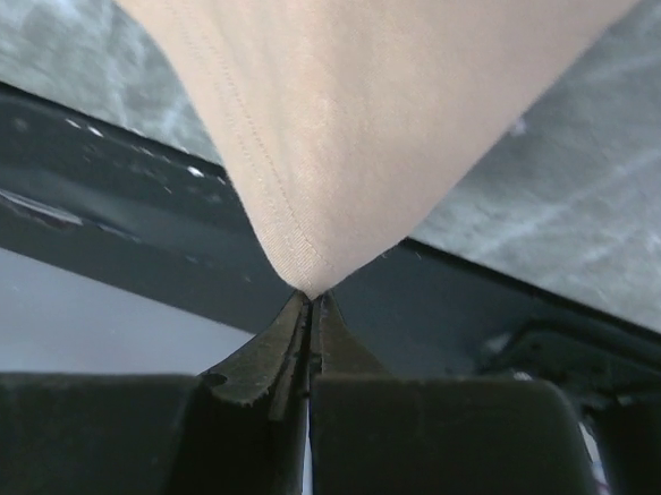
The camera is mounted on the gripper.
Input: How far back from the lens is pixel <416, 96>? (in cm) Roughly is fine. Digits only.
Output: 16
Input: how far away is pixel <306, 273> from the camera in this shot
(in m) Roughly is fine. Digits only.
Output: 0.15
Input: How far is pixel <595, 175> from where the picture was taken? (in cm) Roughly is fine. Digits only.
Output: 19
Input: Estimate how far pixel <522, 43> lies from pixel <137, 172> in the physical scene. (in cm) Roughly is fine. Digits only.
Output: 19
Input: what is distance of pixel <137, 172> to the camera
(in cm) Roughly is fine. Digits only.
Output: 23
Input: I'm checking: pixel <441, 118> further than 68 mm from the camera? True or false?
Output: True.
